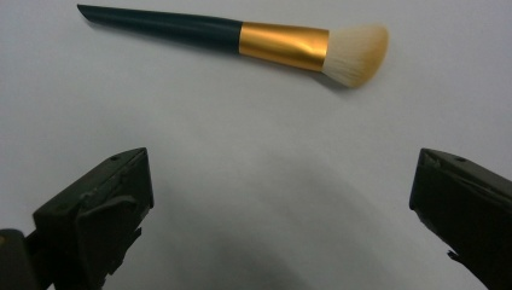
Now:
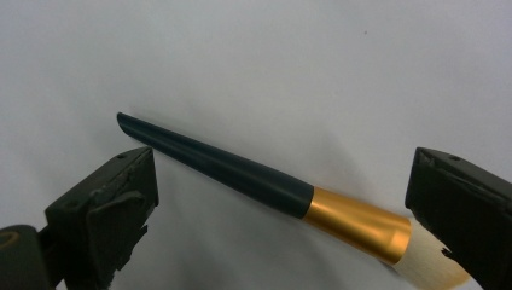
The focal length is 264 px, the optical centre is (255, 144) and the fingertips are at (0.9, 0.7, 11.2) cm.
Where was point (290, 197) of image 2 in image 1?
[222, 29]
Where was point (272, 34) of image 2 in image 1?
out of view
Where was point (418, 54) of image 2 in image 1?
out of view
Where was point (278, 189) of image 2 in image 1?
[212, 26]
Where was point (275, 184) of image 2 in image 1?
[210, 23]
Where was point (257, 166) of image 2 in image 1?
[194, 16]
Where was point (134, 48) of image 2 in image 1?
out of view
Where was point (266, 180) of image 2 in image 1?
[202, 23]
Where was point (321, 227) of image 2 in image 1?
[254, 53]
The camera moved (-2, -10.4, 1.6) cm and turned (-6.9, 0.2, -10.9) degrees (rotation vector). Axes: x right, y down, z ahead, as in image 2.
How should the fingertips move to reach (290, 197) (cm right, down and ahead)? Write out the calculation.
Same point in image 1: (222, 29)
Lens distortion: small
Corrected for the turn = (222, 29) rotated by (6.9, -0.2, 10.9) degrees = (246, -16)
Disparity in y = -16 - 197 = -213 px
Pixels from centre = -16 - 144 = -160 px
Depth = (focal length · move down - pixels from centre · move ahead) / disparity = (264 · (-10.4) - (-160) · 1.6) / (-213) = (-2745.6 - (-256)) / (-213) = -2489.6 / (-213) = 11.7 cm
Right of the camera = (x - centre x) · depth / focal length = (290 - 255) · 11.7 / 264 = 1.6 cm
Down from the camera = (y - centre y) · depth / focal length = (197 - 144) · 11.7 / 264 = 2.3 cm
Offset = (right, down, depth) - fingertips = (1.6, 2.3, 11.7) - (0.9, 0.7, 11.2) = (0.7, 1.6, 0.5) cm
If I closed now, would that point be between the fingertips? maybe
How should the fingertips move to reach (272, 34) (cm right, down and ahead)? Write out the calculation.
Same point in image 1: out of view, so can't triangulate
Depth ≈ 13.4 cm
Right of the camera = (x - centre x) · depth / focal length = (272 - 255) · 13.4 / 264 = 0.9 cm
Down from the camera = (y - centre y) · depth / focal length = (34 - 144) · 13.4 / 264 = -5.6 cm
Offset = (right, down, depth) - fingertips = (0.9, -5.6, 13.4) - (0.9, 0.7, 11.2) = (0.0, -6.3, 2.2) cm
If I closed now, would that point be between the fingertips? no
